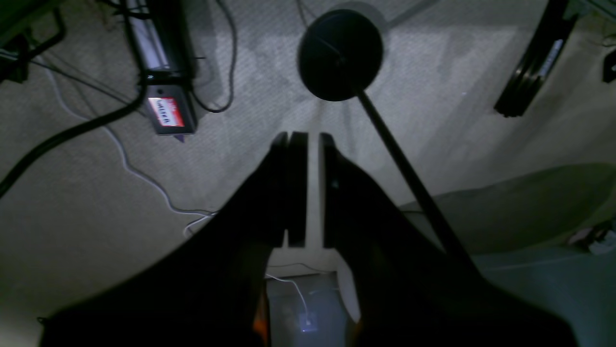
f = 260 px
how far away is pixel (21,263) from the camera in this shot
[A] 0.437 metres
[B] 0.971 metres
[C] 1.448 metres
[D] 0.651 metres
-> B
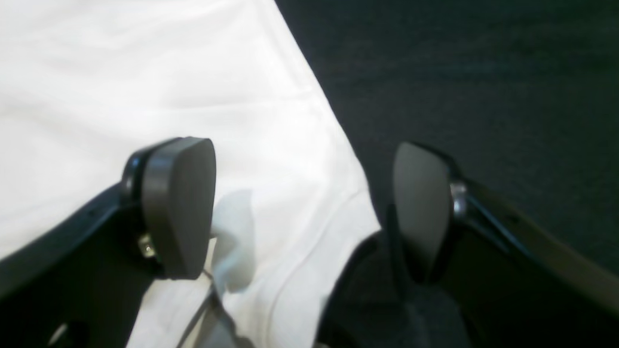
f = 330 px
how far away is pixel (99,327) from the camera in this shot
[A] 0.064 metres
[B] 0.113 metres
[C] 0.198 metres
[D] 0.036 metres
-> A
